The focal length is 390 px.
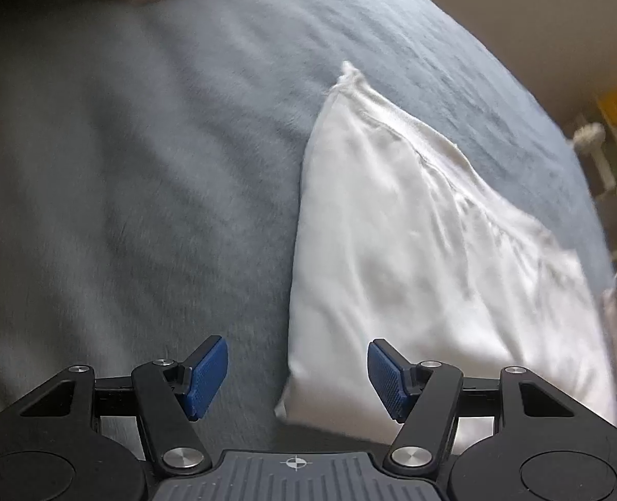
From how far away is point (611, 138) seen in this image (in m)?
1.26

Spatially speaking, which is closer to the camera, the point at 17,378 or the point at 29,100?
the point at 17,378

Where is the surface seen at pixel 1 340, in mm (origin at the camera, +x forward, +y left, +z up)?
(123, 131, -38)

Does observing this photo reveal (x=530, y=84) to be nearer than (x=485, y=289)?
No

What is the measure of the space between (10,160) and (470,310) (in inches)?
12.74

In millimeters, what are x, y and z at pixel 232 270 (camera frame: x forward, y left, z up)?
(198, 39, -10)

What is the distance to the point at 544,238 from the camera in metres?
0.43

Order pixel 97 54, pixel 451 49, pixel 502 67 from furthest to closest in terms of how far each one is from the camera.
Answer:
pixel 502 67 → pixel 451 49 → pixel 97 54

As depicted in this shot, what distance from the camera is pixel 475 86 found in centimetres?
57.4

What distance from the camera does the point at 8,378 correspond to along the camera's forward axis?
0.12m

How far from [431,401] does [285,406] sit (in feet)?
0.37

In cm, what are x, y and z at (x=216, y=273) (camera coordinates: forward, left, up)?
(19.3, 4.7, -1.2)

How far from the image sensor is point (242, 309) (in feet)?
0.63

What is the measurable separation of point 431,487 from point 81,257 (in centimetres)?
16.7

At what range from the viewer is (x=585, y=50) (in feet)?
3.89

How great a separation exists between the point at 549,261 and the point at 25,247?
519 mm

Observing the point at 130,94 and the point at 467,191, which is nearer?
the point at 130,94

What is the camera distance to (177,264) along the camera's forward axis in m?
0.18

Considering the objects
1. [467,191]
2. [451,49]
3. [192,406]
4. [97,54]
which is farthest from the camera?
[451,49]

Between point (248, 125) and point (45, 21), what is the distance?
172 millimetres

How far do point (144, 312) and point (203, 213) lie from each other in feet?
0.21

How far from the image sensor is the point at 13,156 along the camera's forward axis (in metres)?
0.15

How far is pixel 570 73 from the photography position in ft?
4.27
